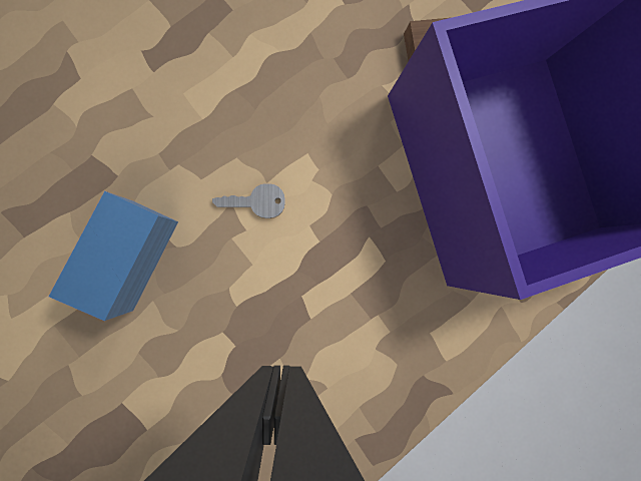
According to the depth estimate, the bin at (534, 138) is 0.23 m from the camera.
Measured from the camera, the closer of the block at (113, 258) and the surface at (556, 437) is the block at (113, 258).
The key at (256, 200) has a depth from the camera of 0.21 m.
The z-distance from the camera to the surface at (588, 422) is 1.15 m.
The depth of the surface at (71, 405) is 0.20 m.
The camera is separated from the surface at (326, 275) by 0.22 m.
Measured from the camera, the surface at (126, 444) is 0.20 m away.
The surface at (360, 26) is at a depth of 0.23 m.
